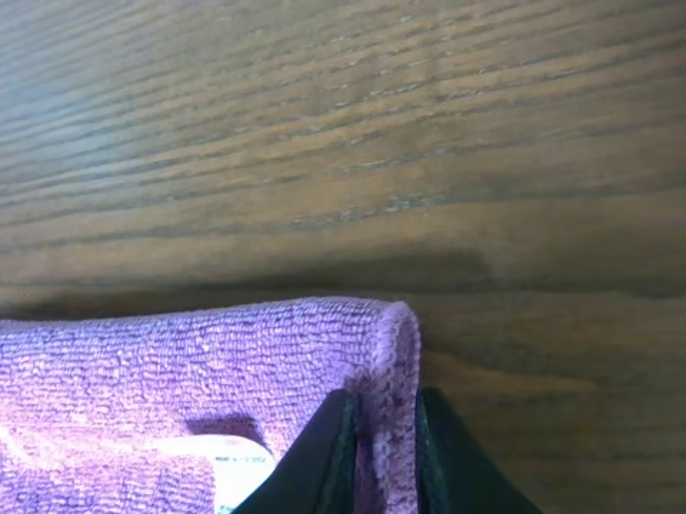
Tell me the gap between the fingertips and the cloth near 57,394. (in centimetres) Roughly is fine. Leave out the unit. 11
